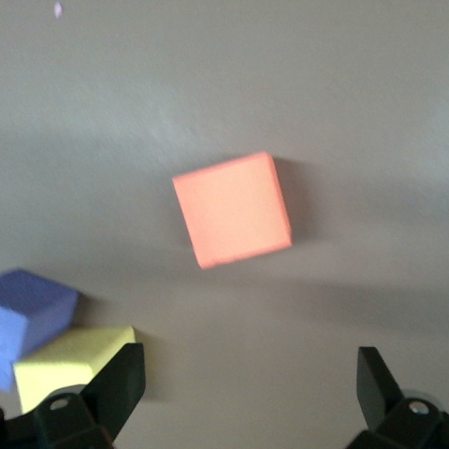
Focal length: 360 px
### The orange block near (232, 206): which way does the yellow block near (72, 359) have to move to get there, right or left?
right

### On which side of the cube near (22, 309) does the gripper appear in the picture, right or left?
right

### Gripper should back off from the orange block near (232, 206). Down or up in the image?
down

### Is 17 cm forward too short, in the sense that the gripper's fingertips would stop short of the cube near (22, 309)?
Nope

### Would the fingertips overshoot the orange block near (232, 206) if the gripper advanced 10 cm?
Yep

